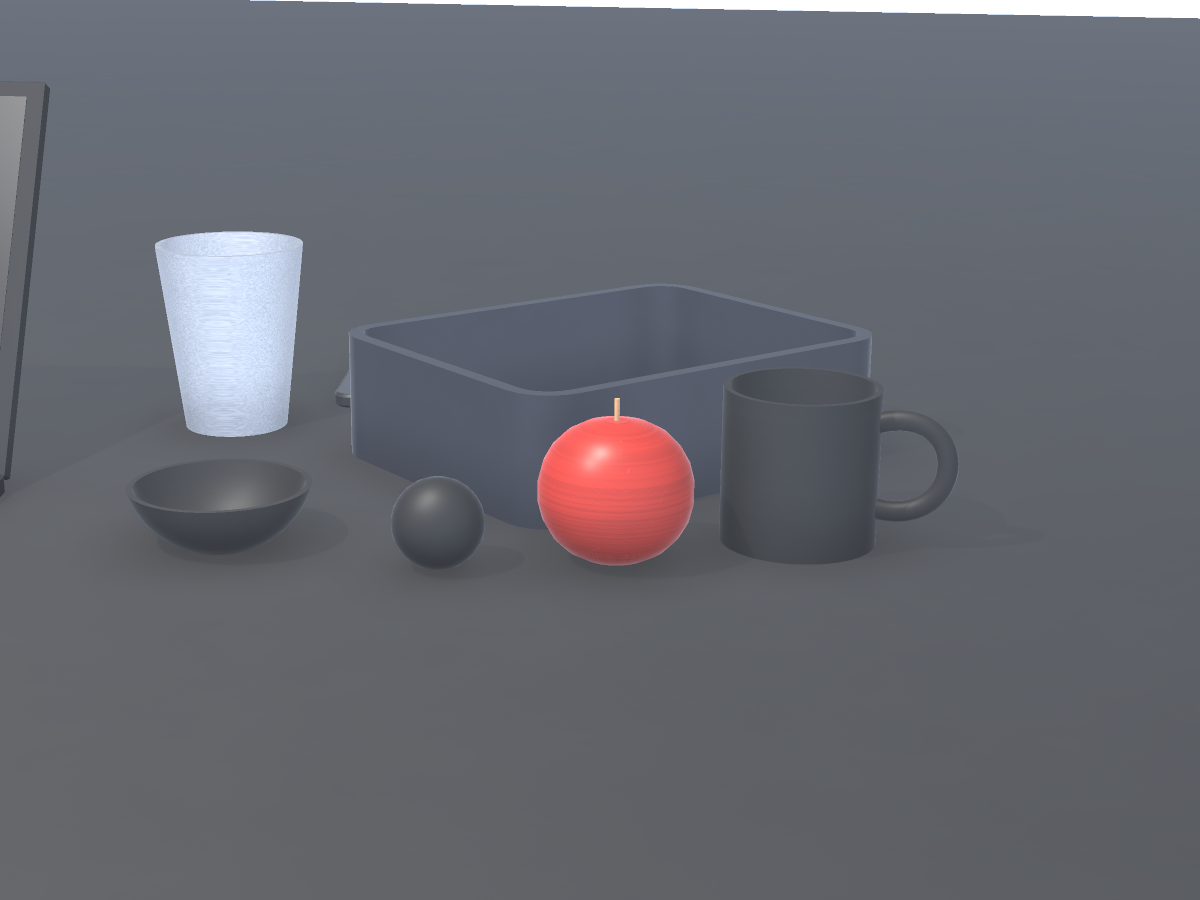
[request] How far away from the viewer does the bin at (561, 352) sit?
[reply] ~112.8 cm.
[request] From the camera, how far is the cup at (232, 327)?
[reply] ~104.8 cm.
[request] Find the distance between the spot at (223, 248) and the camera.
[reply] ~110.8 cm.
